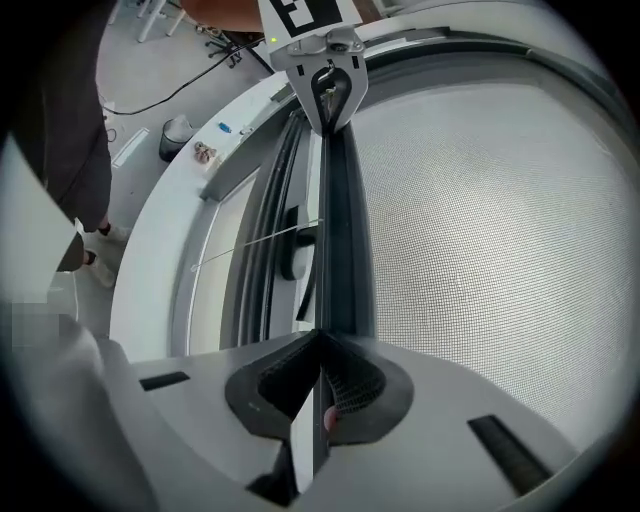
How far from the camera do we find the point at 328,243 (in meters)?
0.128

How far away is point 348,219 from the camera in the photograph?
13.0 centimetres

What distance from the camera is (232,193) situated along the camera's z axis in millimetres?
647

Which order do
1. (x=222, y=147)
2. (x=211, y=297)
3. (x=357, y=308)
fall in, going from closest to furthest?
(x=357, y=308)
(x=211, y=297)
(x=222, y=147)

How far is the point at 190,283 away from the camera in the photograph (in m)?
0.554

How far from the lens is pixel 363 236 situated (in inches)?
4.80

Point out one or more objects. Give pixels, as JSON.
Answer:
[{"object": "dark window handle", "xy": [293, 246]}]

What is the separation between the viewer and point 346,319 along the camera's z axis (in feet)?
0.363

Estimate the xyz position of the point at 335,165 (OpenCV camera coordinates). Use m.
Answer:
(0.013, -0.099, 0.149)

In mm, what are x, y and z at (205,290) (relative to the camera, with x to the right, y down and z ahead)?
(-488, 140, 524)

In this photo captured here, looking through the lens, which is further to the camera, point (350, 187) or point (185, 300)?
point (185, 300)

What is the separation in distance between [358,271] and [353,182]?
0.086m

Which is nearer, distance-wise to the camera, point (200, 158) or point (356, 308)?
point (356, 308)

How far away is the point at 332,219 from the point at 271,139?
0.513m

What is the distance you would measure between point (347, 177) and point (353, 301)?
0.117 meters

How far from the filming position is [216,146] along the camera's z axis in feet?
2.277

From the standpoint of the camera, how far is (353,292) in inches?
4.51

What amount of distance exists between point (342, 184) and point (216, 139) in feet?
3.644
